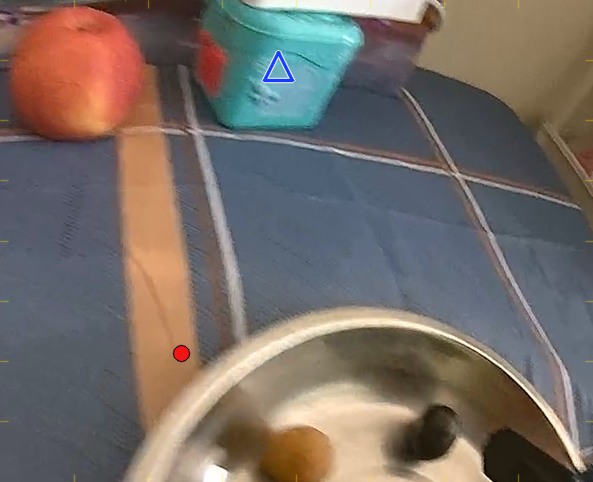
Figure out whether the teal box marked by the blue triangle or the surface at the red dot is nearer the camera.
the surface at the red dot
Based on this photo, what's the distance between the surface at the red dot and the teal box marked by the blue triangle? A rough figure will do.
174 mm
